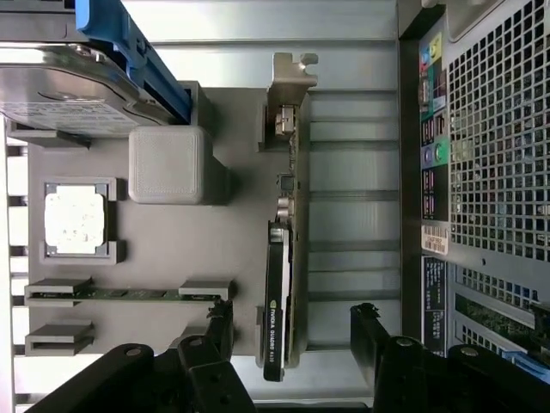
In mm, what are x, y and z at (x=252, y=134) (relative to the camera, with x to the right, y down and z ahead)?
(-17, -59, 261)

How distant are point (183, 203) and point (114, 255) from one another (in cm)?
15.5

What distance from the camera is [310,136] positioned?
10.52 inches

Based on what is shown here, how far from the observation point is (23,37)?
0.369 feet

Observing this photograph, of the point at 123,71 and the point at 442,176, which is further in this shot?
the point at 442,176

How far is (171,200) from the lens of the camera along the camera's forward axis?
0.12 metres

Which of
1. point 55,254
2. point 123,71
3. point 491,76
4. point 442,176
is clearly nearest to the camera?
point 123,71

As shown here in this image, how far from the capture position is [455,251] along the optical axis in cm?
20.7

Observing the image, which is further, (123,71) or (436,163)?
(436,163)

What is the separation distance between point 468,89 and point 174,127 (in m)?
0.17

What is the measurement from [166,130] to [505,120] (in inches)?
6.17

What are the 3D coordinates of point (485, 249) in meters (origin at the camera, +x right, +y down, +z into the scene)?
(0.113, 0.021, 0.179)

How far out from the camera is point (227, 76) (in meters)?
0.27

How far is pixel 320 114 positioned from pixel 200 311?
0.591ft

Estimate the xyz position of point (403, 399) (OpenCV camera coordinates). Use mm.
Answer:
(28, 41, 73)

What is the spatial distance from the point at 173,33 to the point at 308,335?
0.865 feet

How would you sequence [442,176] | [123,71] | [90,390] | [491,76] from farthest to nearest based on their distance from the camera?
1. [442,176]
2. [491,76]
3. [123,71]
4. [90,390]

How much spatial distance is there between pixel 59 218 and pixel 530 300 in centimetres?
29.2

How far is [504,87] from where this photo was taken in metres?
0.16

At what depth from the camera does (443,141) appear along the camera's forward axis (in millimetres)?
219

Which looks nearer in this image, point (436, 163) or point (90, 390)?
point (90, 390)

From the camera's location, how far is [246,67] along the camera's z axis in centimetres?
26.6

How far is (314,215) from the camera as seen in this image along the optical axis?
10.56 inches
